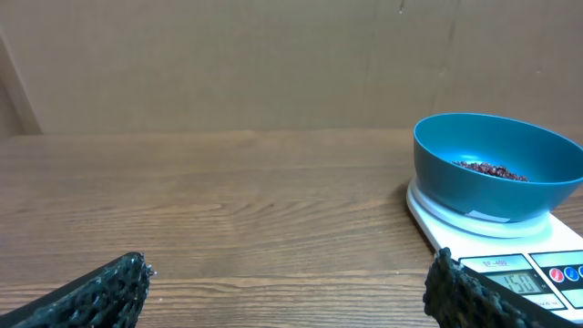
### In which lateral direction, left or right, does the bowl at x=494, y=168 sit relative to the gripper?
Right.

### What about the scale at x=519, y=272, within 53 cm of the jaw tips?
Yes.

### how far do I still have to push forward to be even with the bowl at x=494, y=168
Give it in centimeters.
27.0 cm.

